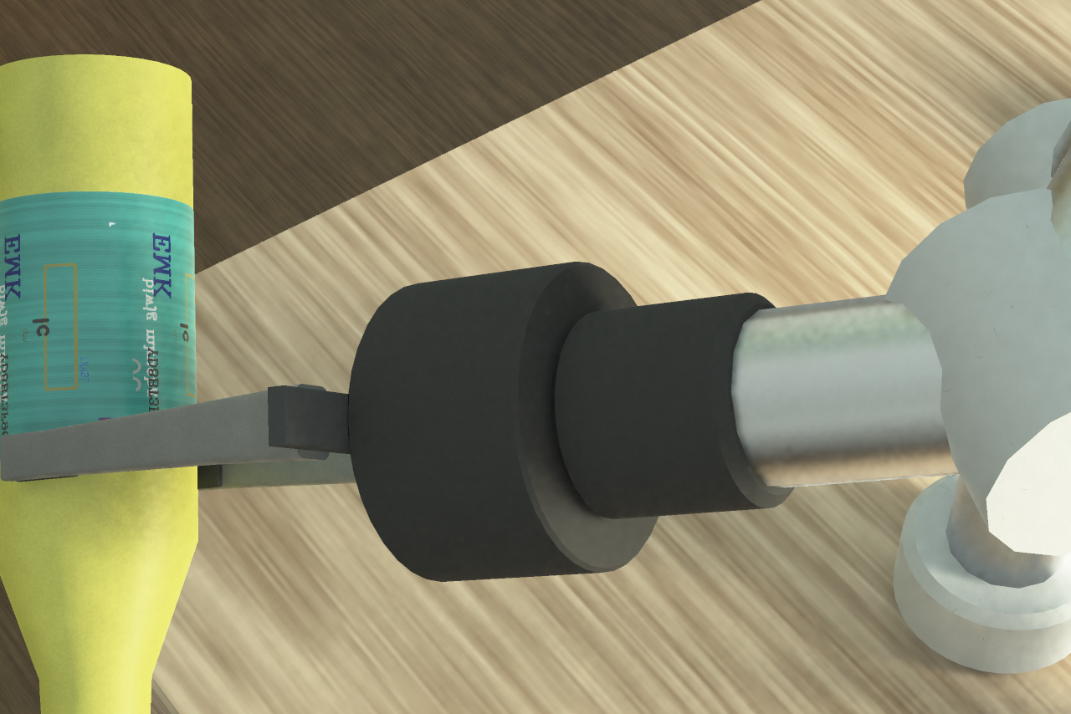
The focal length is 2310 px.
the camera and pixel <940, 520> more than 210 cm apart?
No.
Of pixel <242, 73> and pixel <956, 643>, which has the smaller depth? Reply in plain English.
Pixel <956, 643> is nearer the lens.
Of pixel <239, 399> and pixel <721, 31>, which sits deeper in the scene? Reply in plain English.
Pixel <721, 31> lies farther out.
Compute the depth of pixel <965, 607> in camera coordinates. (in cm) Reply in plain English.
Approximately 82.0 cm.
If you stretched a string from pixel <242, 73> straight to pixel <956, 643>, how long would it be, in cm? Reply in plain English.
Somewhere around 145.9 cm.
